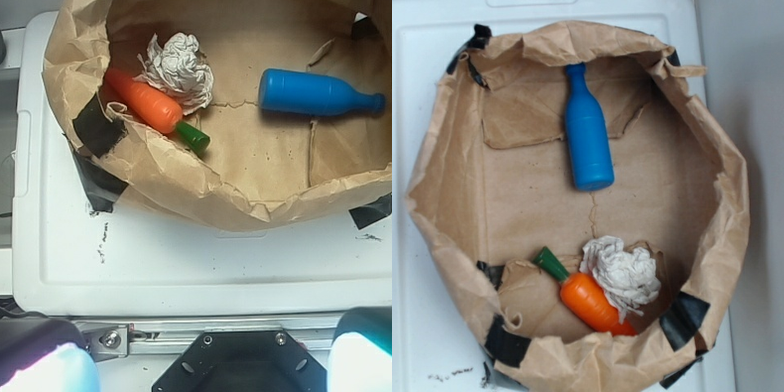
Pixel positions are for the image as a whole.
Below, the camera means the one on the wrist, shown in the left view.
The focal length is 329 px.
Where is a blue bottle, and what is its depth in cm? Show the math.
Position in the image: (316, 92)
Edges: (319, 116), (324, 76)
Span in the image = √((324 - 319)² + (116 - 76)²) = 40 px
Physical span ≈ 3.3 cm
Distance = focal length · physical span / span in the image = 329 · 3.3 / 40 = 27.1 cm
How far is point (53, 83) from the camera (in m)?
0.199
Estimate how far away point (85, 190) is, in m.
0.294
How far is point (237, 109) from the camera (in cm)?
30.1
